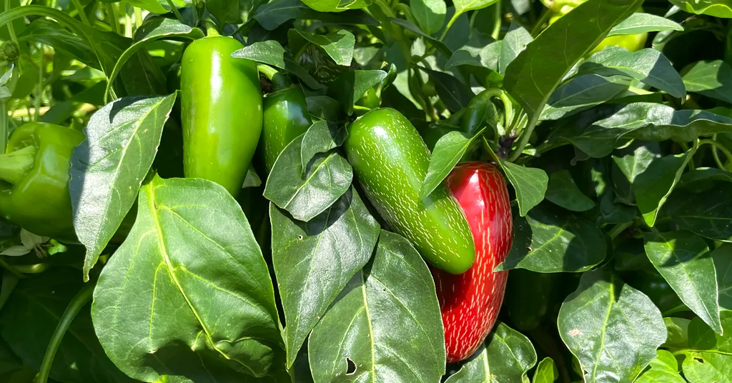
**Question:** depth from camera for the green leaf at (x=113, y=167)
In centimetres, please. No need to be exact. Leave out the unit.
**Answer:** 30

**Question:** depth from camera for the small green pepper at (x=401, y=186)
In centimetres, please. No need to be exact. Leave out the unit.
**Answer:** 30

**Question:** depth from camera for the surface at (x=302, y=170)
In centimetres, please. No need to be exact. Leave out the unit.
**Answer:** 29

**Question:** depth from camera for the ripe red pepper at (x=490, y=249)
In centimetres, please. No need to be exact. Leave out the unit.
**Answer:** 32

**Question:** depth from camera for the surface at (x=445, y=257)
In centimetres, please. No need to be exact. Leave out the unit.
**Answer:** 30

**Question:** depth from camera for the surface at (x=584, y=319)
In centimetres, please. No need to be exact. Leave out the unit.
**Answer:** 33

